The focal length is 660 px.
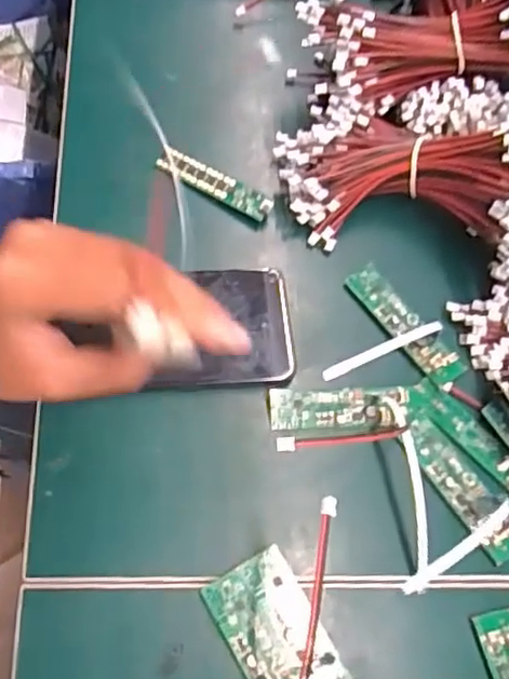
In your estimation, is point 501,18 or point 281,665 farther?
point 501,18

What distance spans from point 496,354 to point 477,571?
0.119m

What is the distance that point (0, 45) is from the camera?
80.6cm

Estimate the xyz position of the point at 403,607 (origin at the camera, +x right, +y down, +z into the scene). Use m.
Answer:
(0.073, 0.134, 0.353)

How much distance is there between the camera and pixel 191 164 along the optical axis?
0.422 metres

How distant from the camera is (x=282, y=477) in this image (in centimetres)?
36.2

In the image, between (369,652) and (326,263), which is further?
(326,263)

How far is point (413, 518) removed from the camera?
1.226 feet

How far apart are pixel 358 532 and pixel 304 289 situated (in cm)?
14.2

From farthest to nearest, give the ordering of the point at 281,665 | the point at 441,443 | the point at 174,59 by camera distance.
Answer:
the point at 174,59, the point at 441,443, the point at 281,665

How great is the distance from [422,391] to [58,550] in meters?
0.216

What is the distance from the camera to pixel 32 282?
8.94 inches

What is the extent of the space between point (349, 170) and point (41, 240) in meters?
0.227

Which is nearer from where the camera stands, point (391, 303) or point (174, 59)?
point (391, 303)

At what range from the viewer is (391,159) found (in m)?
0.406

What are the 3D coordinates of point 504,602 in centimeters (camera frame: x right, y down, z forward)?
(12.2, 13.1, 35.7)

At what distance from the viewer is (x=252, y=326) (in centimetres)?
38.5

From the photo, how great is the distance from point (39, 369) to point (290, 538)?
0.173m

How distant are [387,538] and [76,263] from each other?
23.2 cm

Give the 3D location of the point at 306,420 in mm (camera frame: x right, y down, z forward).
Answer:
(27, 44, 379)

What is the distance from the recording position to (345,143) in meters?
0.407

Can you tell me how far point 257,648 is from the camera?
1.082ft

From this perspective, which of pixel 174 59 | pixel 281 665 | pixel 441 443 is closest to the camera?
pixel 281 665
